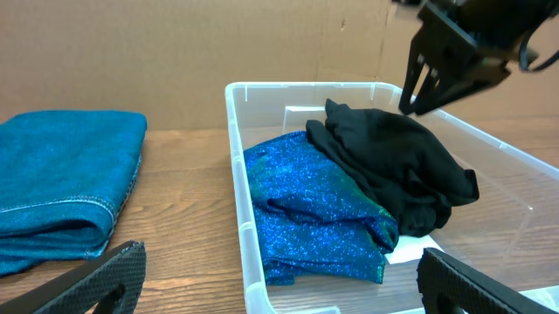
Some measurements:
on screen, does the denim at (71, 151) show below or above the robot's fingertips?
In the picture, the denim at (71, 151) is above the robot's fingertips.

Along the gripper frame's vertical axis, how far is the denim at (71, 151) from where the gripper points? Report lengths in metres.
It's 0.088 m down in the gripper's frame.

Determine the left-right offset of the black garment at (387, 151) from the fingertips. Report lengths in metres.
Roughly 0.128 m right.

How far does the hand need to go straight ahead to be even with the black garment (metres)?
0.239 m.

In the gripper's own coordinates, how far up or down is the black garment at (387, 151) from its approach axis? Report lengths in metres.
The gripper should go 0.070 m down.

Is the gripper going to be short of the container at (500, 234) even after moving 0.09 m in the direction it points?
yes

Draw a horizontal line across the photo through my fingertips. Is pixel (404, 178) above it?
Yes.

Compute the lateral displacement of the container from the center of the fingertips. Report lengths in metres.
Best guess: 0.239 m right.

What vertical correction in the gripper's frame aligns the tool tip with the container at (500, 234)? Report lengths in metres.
You'd move 0.137 m down.

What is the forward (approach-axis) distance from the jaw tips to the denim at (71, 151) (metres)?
Close to 0.276 m.

